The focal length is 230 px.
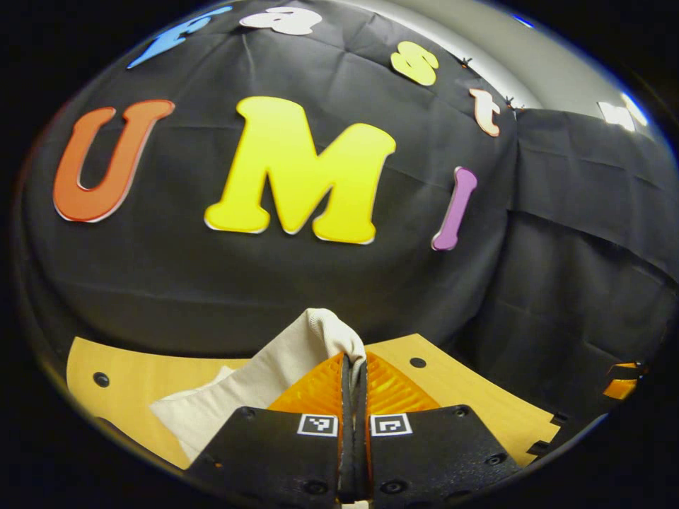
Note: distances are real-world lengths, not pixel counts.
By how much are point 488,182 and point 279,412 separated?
94.0 cm

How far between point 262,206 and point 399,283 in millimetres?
438

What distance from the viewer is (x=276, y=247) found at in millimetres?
452

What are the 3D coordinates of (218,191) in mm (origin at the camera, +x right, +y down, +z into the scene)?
(-229, -134, 366)

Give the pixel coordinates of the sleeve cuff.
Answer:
(324, 332)

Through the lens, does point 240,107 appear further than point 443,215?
No

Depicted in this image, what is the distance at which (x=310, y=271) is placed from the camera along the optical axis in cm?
49.9

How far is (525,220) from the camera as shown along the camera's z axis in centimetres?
67.9

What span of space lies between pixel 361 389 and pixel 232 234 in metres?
0.40

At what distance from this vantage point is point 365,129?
17.43 inches

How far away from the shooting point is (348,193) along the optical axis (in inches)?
18.77

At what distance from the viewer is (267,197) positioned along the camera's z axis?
41.2 centimetres

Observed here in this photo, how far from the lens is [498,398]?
38.7 centimetres

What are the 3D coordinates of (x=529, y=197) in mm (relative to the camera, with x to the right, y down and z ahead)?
(778, -278, 664)

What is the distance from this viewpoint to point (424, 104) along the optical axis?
1.577ft

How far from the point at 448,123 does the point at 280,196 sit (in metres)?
0.58

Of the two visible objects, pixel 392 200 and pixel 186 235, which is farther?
pixel 392 200

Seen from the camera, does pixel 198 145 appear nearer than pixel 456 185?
Yes
